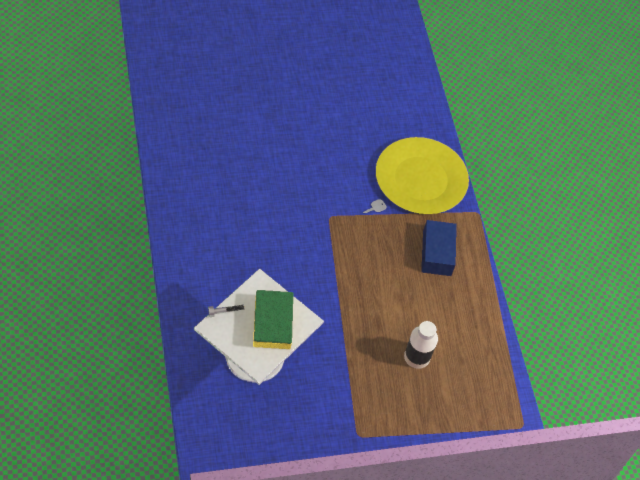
* **the sponge seen at (273, 319) camera distance:** 2.1 metres
* **distance from camera to the block seen at (439, 248):** 2.3 metres
* **the plate seen at (422, 175) depth (from camera):** 2.5 metres
* **the surface at (390, 470) observed depth:** 1.7 metres
* **sensor-to-bottle seen at (421, 345) distance:** 2.2 metres
* **the surface at (242, 325) vs the surface at (427, 180) nearer camera:** the surface at (242, 325)
